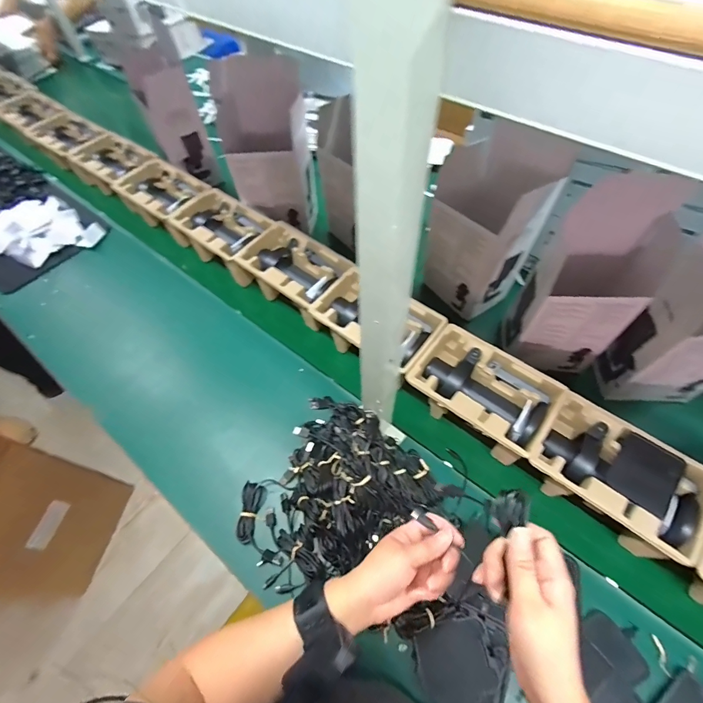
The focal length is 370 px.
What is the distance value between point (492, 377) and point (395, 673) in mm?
452

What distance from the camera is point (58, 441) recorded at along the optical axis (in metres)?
1.582

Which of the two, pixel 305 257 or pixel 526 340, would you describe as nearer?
pixel 526 340

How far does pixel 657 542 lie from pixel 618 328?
0.312 meters

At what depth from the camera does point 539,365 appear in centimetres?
73.1

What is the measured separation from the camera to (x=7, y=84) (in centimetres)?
123.0

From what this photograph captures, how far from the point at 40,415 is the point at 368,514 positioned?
1619mm

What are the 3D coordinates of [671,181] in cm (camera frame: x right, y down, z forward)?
(44.5, -23.7, 51.6)

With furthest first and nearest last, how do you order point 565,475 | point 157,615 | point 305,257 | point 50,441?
1. point 50,441
2. point 157,615
3. point 305,257
4. point 565,475

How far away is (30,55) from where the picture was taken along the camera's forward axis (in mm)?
1438

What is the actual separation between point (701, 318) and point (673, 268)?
0.263 ft

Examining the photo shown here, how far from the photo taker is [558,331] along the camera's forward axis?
24.88 inches

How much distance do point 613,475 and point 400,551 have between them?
373 millimetres

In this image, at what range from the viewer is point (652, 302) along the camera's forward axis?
1.868ft

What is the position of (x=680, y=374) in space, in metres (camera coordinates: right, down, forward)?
(0.535, 0.037, 0.604)

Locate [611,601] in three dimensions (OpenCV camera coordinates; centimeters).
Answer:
(37.4, 35.9, 53.4)

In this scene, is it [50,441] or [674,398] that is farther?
[50,441]

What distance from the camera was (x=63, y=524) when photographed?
1.064m

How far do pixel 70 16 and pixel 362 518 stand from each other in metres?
1.966

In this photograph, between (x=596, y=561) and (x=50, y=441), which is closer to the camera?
(x=596, y=561)

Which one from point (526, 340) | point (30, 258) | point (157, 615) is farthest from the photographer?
point (157, 615)

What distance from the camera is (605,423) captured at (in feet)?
1.901

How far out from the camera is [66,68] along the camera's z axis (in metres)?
1.567
